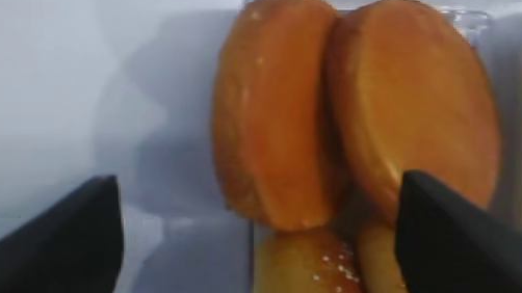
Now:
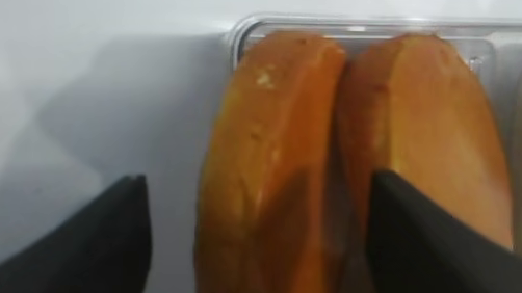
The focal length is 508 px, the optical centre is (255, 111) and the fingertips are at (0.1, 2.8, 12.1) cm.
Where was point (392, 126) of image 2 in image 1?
[361, 56]
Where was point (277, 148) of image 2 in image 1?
[260, 55]
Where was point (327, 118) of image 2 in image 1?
[316, 56]
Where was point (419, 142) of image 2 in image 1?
[389, 73]
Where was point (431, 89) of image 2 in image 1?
[406, 38]
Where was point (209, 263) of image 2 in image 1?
[217, 135]
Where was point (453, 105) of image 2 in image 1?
[434, 54]
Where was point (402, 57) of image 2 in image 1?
[378, 11]
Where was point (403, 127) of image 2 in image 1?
[373, 59]
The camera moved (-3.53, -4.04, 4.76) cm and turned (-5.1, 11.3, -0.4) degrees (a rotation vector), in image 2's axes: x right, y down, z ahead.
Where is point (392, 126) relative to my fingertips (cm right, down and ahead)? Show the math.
Match in image 1: (361, 56)
Lens distortion: small
Without the rotation = (361, 56) rotated by (5.1, -11.3, 0.4) degrees = (261, 12)
Shift in x = 261 - 392 = -131 px
Pixels from centre = 261 - 255 = 6 px
Depth = (focal length · move right - pixels from centre · move ahead) / shift = (508 · (-3.53) - 6 · 4.76) / (-131) = (-1793.24 - 28.56) / (-131) = -1821.8 / (-131) = 13.9 cm
Right of the camera = (x - centre x) · depth / focal length = (392 - 255) · 13.9 / 508 = 3.7 cm
Down from the camera = (y - centre y) · depth / focal length = (126 - 111) · 13.9 / 508 = 0.4 cm
From the fingertips = (right, down, depth) - fingertips = (3.7, 0.4, 13.9) - (0.1, 2.8, 12.1) = (3.6, -2.4, 1.8) cm
Is that point where the fingertips would close? no
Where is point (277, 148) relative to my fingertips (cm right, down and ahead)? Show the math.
Match in image 1: (260, 55)
Lens distortion: small
Without the rotation = (260, 55) rotated by (5.1, -11.3, 0.4) degrees = (159, 7)
Shift in y = 7 - 148 = -141 px
Pixels from centre = 7 - 111 = -104 px
Depth = (focal length · move down - pixels from centre · move ahead) / shift = (508 · (-4.04) - (-104) · 4.76) / (-141) = (-2052.32 - (-495.04)) / (-141) = -1557.28 / (-141) = 11.0 cm
Right of the camera = (x - centre x) · depth / focal length = (277 - 255) · 11.0 / 508 = 0.5 cm
Down from the camera = (y - centre y) · depth / focal length = (148 - 111) · 11.0 / 508 = 0.8 cm
From the fingertips = (right, down, depth) - fingertips = (0.5, 0.8, 11.0) - (0.1, 2.8, 12.1) = (0.4, -2.0, -1.1) cm
Is that point where the fingertips would close? no
